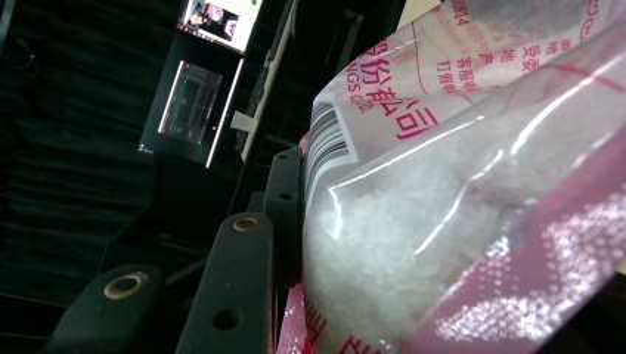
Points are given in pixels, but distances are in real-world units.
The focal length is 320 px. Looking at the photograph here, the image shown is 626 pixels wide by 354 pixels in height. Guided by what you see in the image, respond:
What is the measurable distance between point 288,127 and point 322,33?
3.427ft

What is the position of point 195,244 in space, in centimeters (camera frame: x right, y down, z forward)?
(-73.1, 41.7, 199.5)

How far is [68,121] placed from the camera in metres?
1.971

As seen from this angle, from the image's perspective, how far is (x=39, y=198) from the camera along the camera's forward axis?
200.4 centimetres

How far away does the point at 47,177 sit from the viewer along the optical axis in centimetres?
199.8

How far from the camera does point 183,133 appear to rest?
5.920 ft

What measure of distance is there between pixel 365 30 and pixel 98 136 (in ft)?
5.701

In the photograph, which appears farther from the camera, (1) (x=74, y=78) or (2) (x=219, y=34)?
(1) (x=74, y=78)

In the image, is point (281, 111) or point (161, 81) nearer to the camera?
point (161, 81)

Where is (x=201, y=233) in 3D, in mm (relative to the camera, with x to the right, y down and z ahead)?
(-704, 357, 2022)

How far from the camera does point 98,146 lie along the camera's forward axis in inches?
79.36

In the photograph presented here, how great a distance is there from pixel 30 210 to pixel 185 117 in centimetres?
121.2

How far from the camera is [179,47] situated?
5.816 feet

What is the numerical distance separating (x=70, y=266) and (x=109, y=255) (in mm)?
878

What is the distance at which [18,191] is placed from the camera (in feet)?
6.493

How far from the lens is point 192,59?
1.790m

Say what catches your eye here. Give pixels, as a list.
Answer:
- bag [456, 192]
